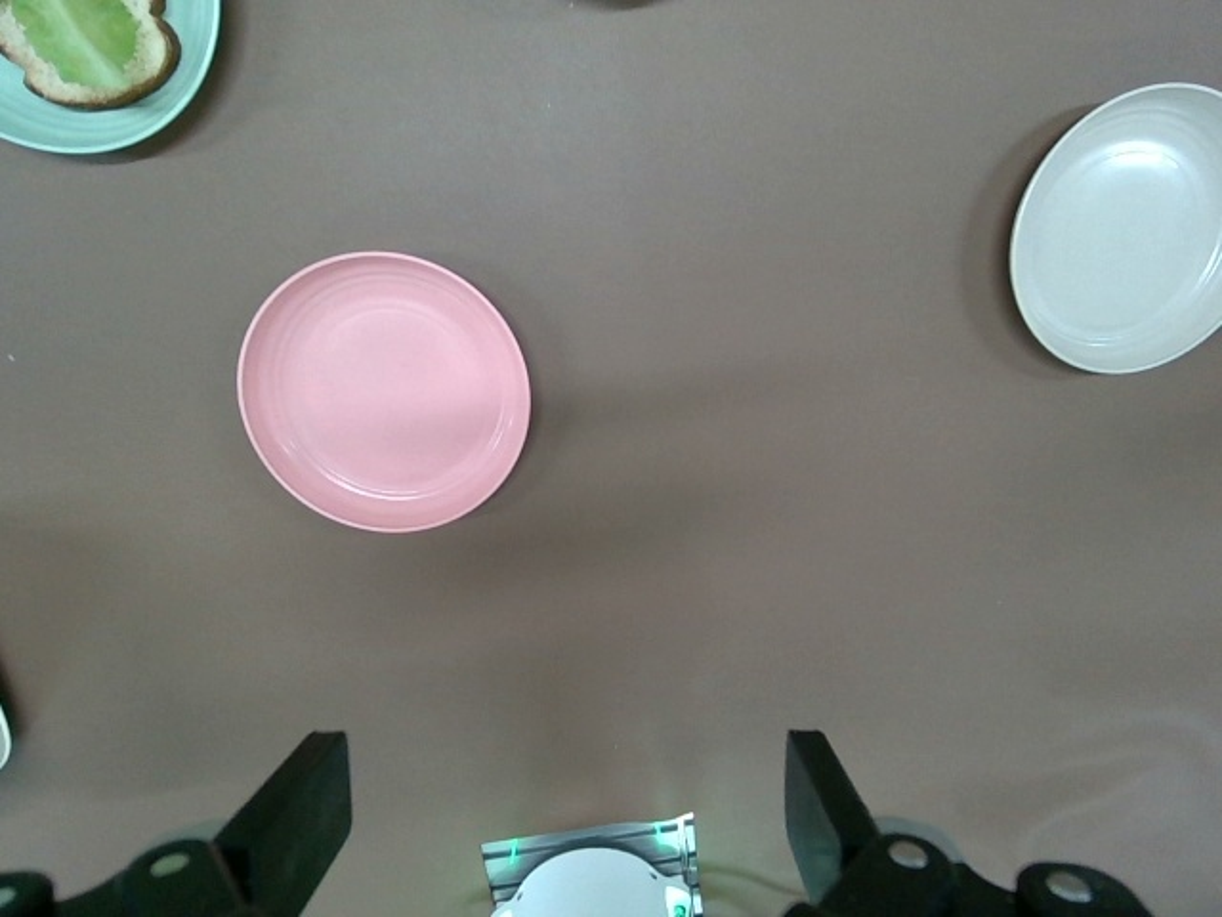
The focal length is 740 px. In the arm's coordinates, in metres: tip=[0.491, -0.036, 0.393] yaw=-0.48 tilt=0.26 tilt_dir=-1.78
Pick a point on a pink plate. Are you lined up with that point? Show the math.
Pink plate: pixel (384, 386)
Where the gripper would land: (561, 370)
Gap right in the picture ≈ -0.127 m
Gap up in the picture ≈ -0.007 m
Picture right, in the arm's axes = (cos(yaw), sin(yaw)) = (cos(-0.48), sin(-0.48)) = (0.887, -0.462)
Picture up, in the arm's axes = (-sin(yaw), cos(yaw)) = (0.462, 0.887)
Move = gap right · picture right + gap up · picture up = -0.127 · (0.887, -0.462) + (-0.007) · (0.462, 0.887) = (-0.116, 0.052) m
Goal = tip + move = (0.491, -0.036) + (-0.116, 0.052) = (0.375, 0.016) m
Length of the move = √((-0.116)² + 0.052²) = 0.127 m
Lined up (within 0.02 m)? 0.127 ≥ 0.02, so no
